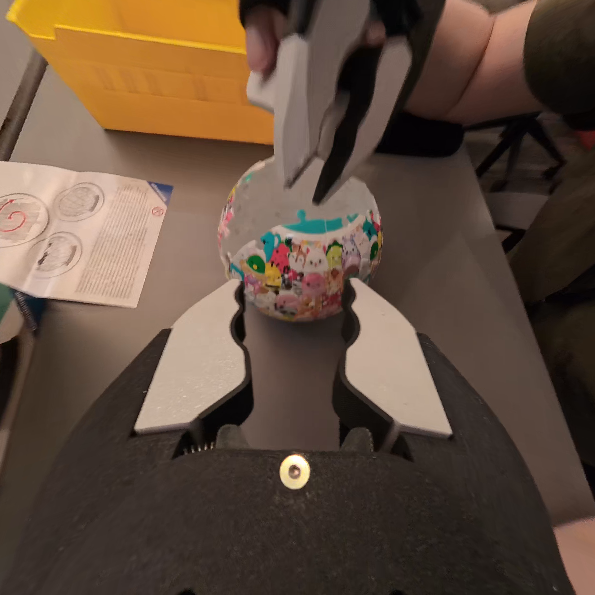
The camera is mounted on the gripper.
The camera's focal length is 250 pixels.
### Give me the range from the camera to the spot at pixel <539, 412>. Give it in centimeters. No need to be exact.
Maybe 25cm.

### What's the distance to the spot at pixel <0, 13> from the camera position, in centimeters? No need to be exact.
Looks like 35cm.

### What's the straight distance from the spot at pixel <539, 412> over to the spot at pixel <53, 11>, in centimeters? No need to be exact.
Roughly 62cm.

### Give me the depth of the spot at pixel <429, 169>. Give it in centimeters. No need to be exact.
About 35cm from the camera.

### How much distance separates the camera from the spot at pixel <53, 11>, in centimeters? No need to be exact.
Maybe 24cm.

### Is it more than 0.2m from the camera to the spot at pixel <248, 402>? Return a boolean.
False

